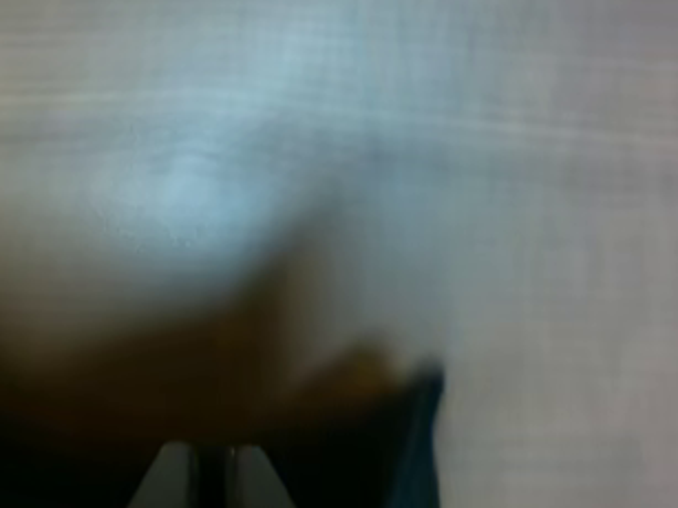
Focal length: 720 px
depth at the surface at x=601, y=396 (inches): 9.5
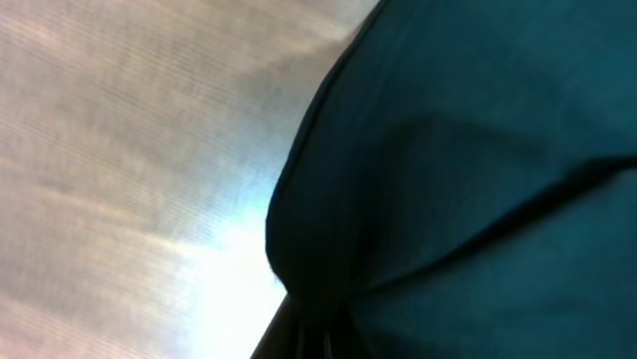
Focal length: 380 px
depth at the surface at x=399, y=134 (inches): 8.2
